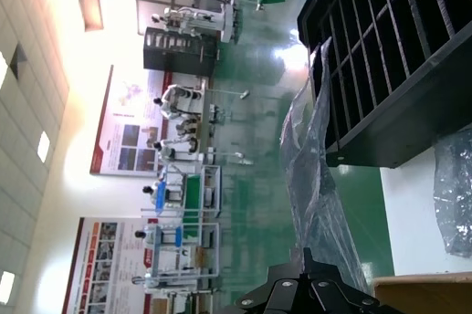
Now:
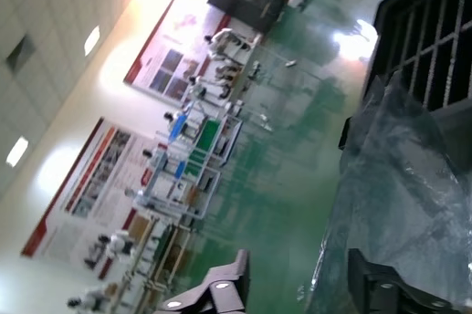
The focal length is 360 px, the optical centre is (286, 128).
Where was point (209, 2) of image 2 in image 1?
[146, 66]
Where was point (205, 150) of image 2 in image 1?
[196, 207]
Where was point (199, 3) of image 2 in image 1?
[136, 71]
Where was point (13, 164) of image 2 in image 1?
[5, 301]
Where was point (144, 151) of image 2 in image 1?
[137, 233]
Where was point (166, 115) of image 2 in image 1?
[145, 189]
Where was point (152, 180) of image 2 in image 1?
[154, 258]
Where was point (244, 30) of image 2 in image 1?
[188, 81]
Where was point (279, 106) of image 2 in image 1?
[249, 137]
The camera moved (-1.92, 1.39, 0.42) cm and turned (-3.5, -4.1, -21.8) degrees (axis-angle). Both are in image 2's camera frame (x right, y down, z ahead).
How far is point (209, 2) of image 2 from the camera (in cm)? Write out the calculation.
In image 1: (146, 66)
Lens distortion: small
Corrected for the turn = (146, 66) rotated by (3.5, 4.1, 21.8) degrees = (209, 2)
Disparity in x = 209 - 209 = 0 px, too small to triangulate
Estimated depth ≈ 758.2 cm
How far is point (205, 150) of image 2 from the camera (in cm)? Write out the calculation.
In image 1: (196, 207)
Lens distortion: small
Corrected for the turn = (196, 207) rotated by (3.5, 4.1, 21.8) degrees = (205, 150)
Disparity in x = 205 - 205 = 0 px, too small to triangulate
Estimated depth ≈ 626.8 cm
